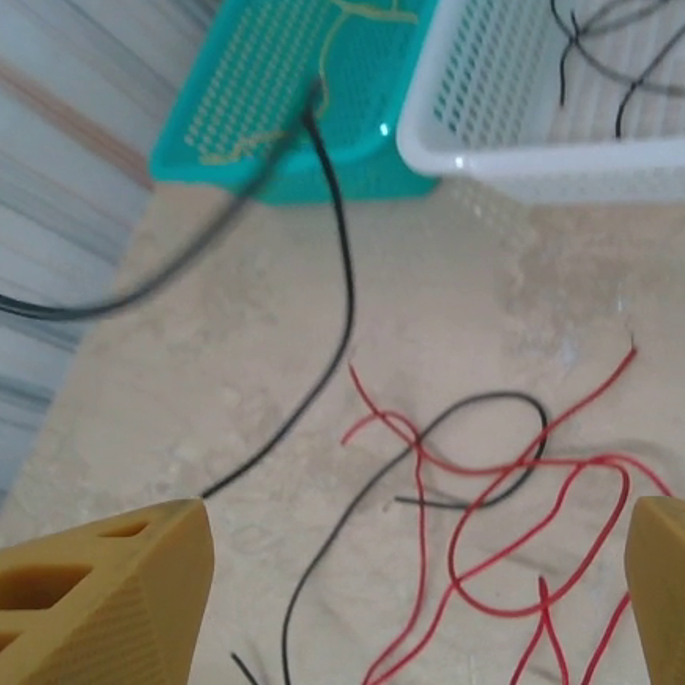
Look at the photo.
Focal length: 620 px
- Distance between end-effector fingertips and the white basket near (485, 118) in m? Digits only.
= 0.366
